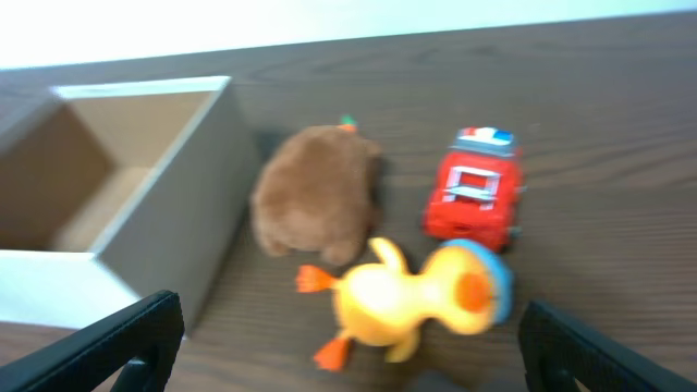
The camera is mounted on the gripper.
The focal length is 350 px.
* **the duck toy at column 388, row 298 horizontal side vs hand:** Right
* **lateral correction for the brown furry toy at column 313, row 206:** Left
* **the red toy car left/right from fingers:** 3.1 inches right
* **distance camera to the brown furry toy at column 313, row 206:** 9.4 inches
* **the duck toy at column 388, row 298 depth (from camera):** 8.0 inches
* **the red toy car approach depth from the jaw tips:** 5.2 inches
